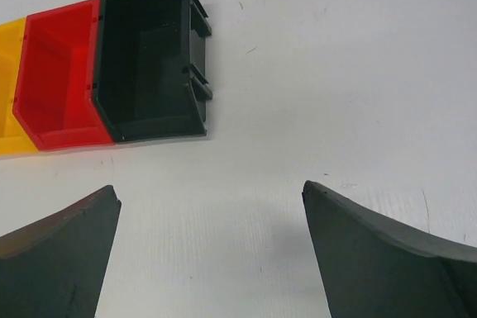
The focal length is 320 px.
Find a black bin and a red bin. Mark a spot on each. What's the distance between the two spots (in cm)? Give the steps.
Black bin: at (150, 85), depth ≈ 42.3 cm
Red bin: at (53, 107), depth ≈ 44.6 cm
Difference across the image ≈ 14.3 cm
Depth difference = 44.6 − 42.3 = 2.3 cm
Total distance = √(difference across the image² + depth difference²) = √(14.3² + 2.3²) = 14.5 cm
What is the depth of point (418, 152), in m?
0.309
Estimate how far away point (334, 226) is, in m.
0.114
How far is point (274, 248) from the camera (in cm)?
33.5
